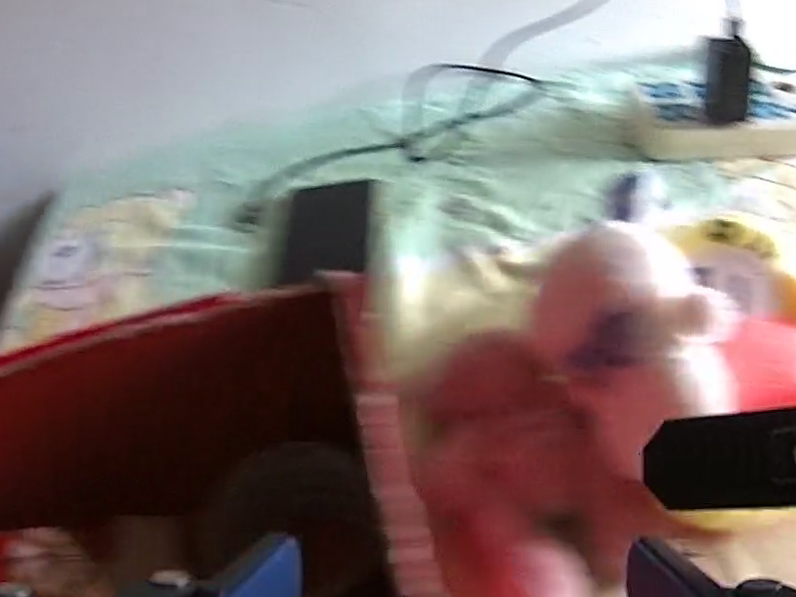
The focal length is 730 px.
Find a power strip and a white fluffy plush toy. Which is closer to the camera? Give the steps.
Power strip: at (670, 127), depth ≈ 53.5 cm
White fluffy plush toy: at (621, 313), depth ≈ 30.1 cm
Depths: 30.1 < 53.5
Closer: white fluffy plush toy
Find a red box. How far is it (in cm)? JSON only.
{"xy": [120, 419], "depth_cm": 30.4}
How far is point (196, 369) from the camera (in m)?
0.295
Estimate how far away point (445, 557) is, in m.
0.328
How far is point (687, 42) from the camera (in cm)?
67.2
